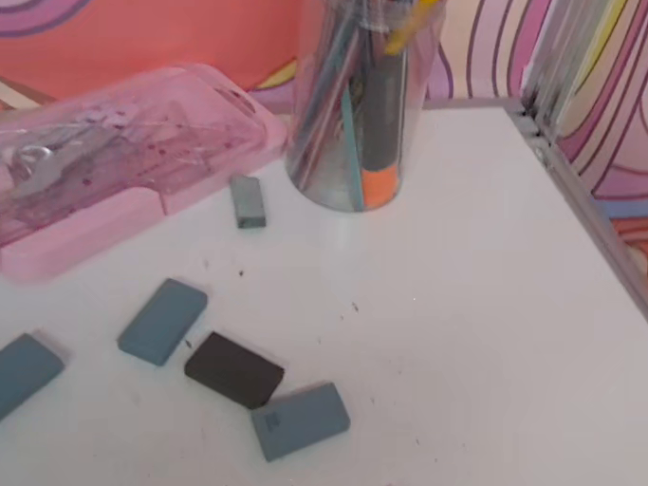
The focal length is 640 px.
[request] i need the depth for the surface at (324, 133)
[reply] It's about 16.9 inches away.
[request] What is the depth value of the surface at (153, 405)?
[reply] It's roughly 14.0 inches from the lens.
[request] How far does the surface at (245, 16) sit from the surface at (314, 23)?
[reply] They're about 5.0 inches apart.
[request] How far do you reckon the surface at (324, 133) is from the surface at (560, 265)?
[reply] Around 7.6 inches, point to point.
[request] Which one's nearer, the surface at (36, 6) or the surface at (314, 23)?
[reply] Should be the surface at (314, 23).
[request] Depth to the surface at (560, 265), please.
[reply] Somewhere near 17.8 inches.
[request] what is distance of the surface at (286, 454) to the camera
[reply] I'd say 13.4 inches.
